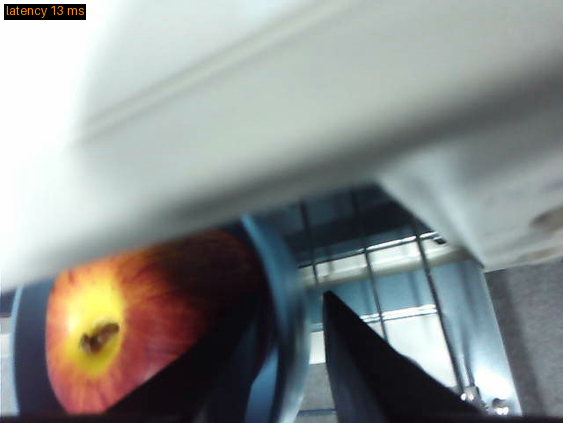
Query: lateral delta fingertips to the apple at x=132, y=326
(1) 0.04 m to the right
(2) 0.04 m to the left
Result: (2)
